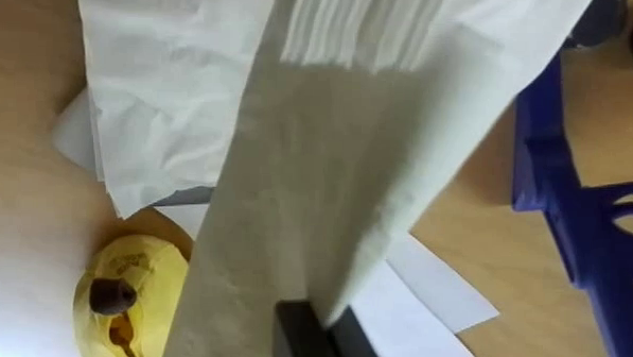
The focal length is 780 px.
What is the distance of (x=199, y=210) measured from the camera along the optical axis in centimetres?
40.9

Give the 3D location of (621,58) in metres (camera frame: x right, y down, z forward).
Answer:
(0.127, -0.049, 0.366)

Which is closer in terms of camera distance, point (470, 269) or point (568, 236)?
point (568, 236)

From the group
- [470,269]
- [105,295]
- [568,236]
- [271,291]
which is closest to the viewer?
[271,291]

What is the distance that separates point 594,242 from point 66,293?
0.994 ft

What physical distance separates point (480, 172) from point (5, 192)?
0.247m

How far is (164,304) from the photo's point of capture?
397 millimetres

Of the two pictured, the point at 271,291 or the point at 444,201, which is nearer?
the point at 271,291

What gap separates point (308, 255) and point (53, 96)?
237mm

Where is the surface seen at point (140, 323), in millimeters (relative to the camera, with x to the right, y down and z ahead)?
(-91, 75, 392)

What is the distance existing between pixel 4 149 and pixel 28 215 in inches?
1.96

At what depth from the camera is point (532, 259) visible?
454mm

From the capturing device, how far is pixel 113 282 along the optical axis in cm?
39.7

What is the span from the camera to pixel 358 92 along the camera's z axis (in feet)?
0.532

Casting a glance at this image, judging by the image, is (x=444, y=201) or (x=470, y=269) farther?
(x=470, y=269)

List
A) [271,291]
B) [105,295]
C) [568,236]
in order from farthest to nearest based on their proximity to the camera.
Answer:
[105,295]
[568,236]
[271,291]

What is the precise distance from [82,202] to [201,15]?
0.161 meters

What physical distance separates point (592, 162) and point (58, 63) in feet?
0.850

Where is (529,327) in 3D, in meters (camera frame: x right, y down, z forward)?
(0.129, 0.093, 0.501)

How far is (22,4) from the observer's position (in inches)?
12.81

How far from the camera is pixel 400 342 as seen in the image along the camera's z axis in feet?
1.621

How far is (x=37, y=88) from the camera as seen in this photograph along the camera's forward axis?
357 millimetres

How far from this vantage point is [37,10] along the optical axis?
328mm
